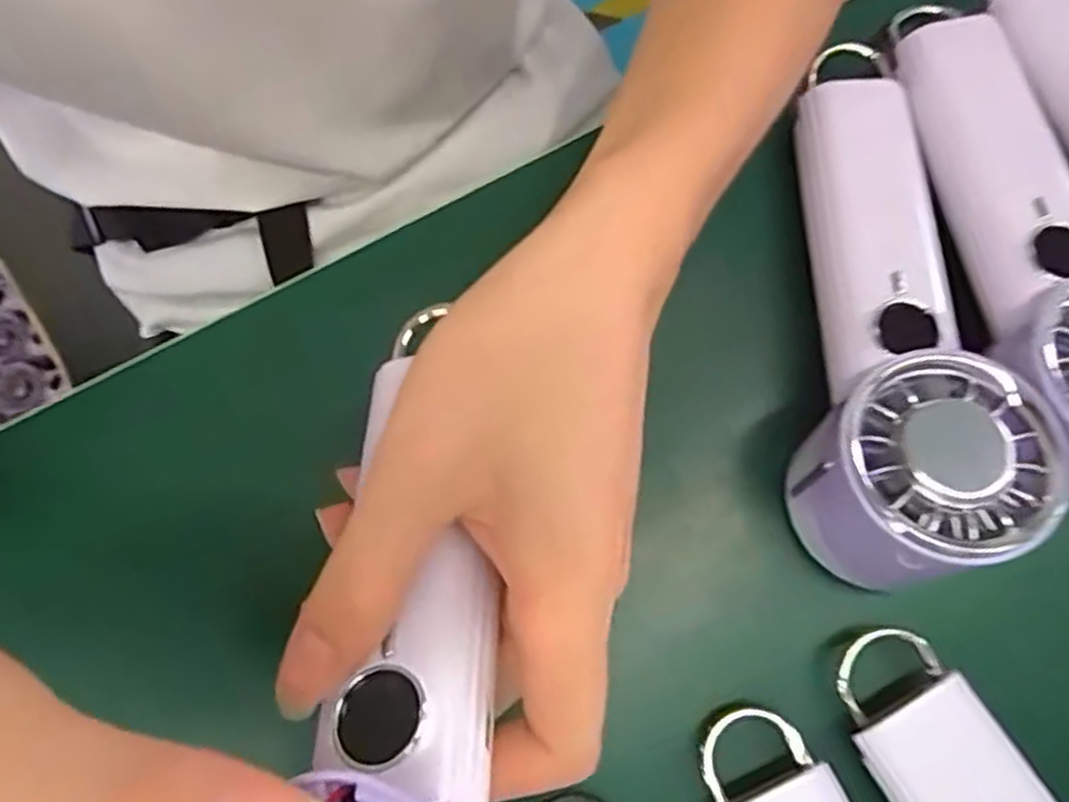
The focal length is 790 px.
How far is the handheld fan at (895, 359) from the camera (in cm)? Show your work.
Opposite edges: (815, 61), (1034, 550)
Physical size ~ 17.4 cm
Size in pixels = sqrt((1034 - 815)**2 + (550 - 61)**2) = 536 px
Distance = focal length * physical size / size in pixels = 790 * 17.4 / 536 = 25.6 cm
